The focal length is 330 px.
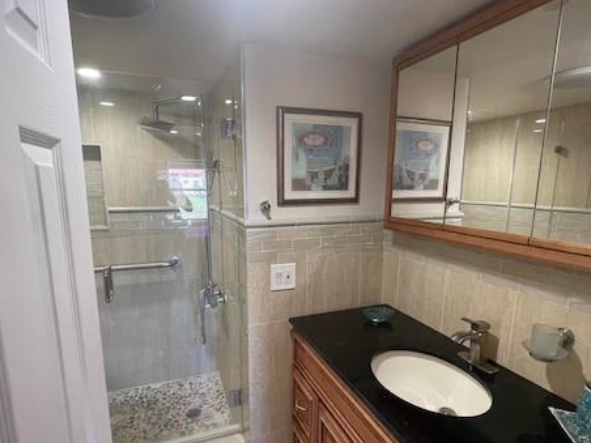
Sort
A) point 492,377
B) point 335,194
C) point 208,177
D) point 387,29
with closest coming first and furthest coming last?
point 492,377 → point 387,29 → point 335,194 → point 208,177

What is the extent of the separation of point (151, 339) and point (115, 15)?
2049 mm

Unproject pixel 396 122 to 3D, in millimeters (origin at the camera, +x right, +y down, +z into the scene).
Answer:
(476, -457, 1574)

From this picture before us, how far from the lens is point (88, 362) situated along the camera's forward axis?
642mm

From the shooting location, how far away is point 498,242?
109 centimetres

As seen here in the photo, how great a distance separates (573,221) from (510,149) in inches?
12.2

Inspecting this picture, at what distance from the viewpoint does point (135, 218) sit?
7.42 ft

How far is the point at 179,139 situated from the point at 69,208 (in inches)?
70.4

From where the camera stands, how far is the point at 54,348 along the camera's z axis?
0.49 metres

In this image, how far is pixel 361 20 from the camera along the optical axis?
1.24 meters

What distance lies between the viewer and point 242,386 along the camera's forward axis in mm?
1785

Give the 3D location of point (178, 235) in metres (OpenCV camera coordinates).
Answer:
(-0.84, 0.12, 2.37)

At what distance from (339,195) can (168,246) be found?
1.37 meters

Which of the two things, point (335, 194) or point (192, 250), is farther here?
point (192, 250)

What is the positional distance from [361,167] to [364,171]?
0.09 ft

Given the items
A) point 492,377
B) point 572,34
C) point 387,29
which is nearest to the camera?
point 572,34

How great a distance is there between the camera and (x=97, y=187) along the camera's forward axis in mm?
2131

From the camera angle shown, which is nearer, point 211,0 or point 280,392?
point 211,0

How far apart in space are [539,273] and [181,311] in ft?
7.27

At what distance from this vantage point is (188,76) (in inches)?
76.1

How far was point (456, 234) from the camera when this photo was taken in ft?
4.13

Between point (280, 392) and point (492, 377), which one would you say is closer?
point (492, 377)

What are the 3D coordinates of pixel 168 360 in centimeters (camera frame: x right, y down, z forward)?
(-97, 106, 244)
